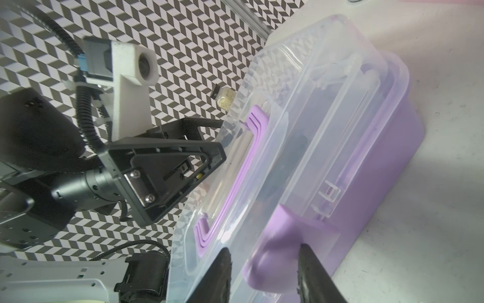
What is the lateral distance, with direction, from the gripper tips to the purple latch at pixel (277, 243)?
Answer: right 11 mm
